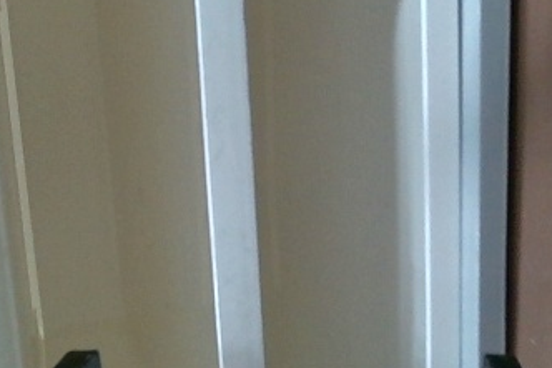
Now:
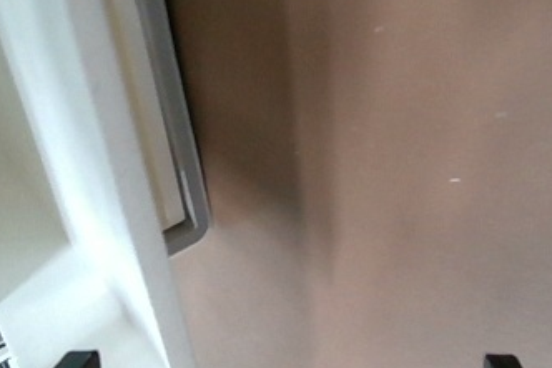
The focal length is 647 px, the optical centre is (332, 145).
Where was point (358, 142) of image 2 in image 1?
out of view
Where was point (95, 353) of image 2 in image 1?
on the gripper
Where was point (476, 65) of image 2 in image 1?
out of view
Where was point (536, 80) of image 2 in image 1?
out of view
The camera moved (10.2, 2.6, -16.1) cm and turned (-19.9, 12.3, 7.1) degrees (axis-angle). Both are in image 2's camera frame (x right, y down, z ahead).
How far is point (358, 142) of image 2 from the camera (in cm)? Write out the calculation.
In image 1: out of view, so can't triangulate
Depth ≈ 26.3 cm
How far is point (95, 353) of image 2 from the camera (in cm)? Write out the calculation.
In image 1: it moves with the camera, so can't triangulate
Depth ≈ 14.8 cm
